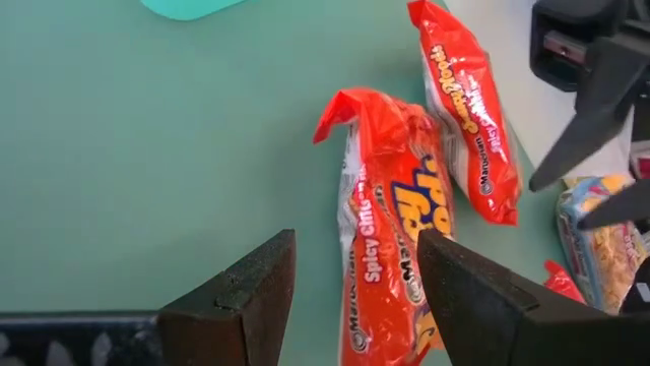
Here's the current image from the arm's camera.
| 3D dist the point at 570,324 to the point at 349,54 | 19.8 centimeters |
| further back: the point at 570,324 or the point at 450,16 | the point at 450,16 |
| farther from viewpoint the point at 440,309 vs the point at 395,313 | the point at 395,313 |
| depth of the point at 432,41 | 19.8 centimeters |
